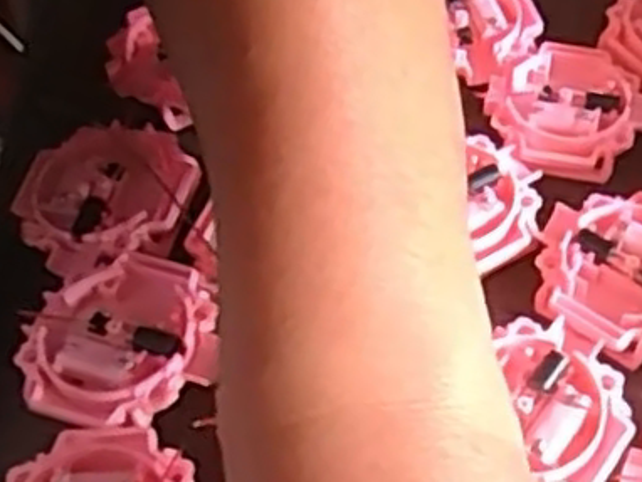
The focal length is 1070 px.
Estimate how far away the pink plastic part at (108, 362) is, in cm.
29.7
